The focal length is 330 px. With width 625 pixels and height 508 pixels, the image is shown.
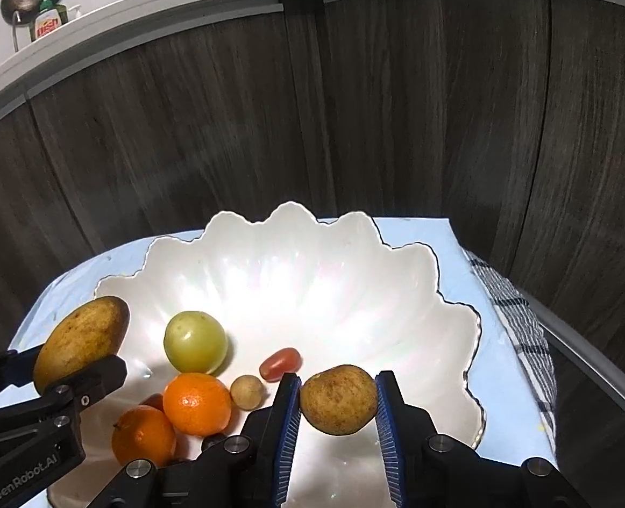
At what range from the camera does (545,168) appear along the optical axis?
0.234 m

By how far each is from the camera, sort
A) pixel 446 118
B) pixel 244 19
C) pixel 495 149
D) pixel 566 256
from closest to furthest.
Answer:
pixel 566 256, pixel 495 149, pixel 446 118, pixel 244 19

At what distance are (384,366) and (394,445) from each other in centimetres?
13.9

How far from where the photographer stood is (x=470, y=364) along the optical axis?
0.146 meters

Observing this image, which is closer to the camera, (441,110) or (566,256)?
(566,256)

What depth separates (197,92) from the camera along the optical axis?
0.427 metres

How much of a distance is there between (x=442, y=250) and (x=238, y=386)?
218 millimetres

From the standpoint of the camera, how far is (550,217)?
0.246 m

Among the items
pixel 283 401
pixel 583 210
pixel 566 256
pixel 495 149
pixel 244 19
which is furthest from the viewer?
pixel 244 19

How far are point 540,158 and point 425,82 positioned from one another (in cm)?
15.4

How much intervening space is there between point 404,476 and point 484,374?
0.167 m

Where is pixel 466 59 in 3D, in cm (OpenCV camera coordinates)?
(14.2, -19.4, 25.7)

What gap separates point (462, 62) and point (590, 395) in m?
0.376

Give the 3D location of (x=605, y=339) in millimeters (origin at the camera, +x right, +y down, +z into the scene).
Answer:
(279, 72, 216)

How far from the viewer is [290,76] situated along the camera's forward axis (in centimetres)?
48.2

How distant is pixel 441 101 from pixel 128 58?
40.6cm

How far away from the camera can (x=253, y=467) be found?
2.59 inches

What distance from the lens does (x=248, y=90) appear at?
462 millimetres

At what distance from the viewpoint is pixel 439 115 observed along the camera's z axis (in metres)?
0.325

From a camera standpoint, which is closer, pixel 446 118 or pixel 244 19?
pixel 446 118

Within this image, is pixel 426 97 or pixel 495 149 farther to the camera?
pixel 426 97

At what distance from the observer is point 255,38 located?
421 mm

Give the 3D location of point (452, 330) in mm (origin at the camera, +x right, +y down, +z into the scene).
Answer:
(77, 41, 167)
